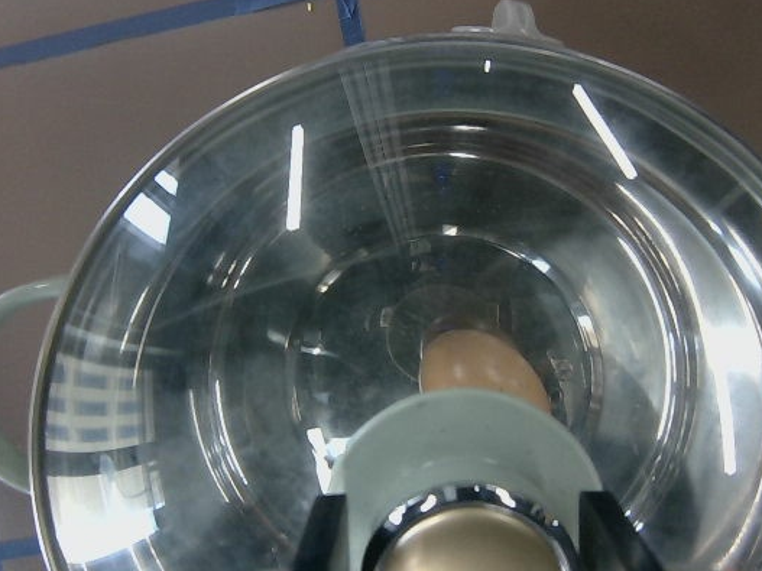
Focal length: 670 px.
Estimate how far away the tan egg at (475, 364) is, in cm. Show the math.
Actual size: about 4.8 cm
Opposite edges: (423, 355), (537, 375)
Apparent size = sqrt((537 - 423)^2 + (375 - 355)^2) = 116 px
Depth = focal length * actual size / apparent size = 670 * 4.8 / 116 = 27.7 cm
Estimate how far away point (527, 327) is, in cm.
28.0
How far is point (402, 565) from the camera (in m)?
0.14
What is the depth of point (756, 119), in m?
0.31
